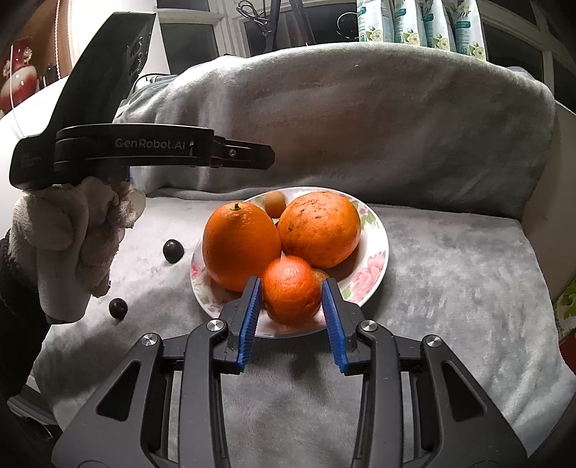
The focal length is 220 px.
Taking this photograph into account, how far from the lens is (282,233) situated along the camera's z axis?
0.581 ft

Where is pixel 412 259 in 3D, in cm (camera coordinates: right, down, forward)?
(11.7, 3.0, 18.6)

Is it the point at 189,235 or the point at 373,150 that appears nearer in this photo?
the point at 373,150

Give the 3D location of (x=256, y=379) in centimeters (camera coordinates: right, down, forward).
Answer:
(-2.3, 10.7, 12.8)

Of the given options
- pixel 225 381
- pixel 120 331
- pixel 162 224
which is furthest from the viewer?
pixel 162 224

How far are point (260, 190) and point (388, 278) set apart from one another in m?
0.211

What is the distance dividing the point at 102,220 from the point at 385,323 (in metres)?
0.207

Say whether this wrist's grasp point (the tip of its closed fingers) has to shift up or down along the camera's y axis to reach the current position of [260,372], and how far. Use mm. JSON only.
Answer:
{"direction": "down", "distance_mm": 67}

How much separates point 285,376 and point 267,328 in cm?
3.9

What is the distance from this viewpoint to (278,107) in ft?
0.732

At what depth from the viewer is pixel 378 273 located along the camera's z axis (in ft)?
0.493

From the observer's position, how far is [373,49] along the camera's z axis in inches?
6.06

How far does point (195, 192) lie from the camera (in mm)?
361

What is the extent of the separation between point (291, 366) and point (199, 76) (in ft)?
1.111

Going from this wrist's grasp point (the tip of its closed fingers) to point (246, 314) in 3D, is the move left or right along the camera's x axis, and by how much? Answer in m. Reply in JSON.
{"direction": "left", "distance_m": 0.019}

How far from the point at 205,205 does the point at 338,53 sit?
0.918 feet

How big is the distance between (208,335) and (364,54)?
0.249 m

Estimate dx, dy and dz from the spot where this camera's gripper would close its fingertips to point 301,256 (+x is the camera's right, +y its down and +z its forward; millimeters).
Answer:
(8, -14, 39)

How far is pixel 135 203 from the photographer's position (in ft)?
0.393

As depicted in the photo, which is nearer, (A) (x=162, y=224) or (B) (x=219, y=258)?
(B) (x=219, y=258)

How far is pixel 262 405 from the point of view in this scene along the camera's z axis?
0.112 meters

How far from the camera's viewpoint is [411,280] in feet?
0.552

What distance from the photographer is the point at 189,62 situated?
0.653 metres

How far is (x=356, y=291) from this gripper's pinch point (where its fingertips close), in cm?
5.2

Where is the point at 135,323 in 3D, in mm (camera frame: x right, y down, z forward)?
(-163, 101, 176)

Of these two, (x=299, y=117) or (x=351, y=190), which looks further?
(x=351, y=190)

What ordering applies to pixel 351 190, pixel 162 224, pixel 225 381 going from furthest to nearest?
pixel 162 224 > pixel 351 190 > pixel 225 381
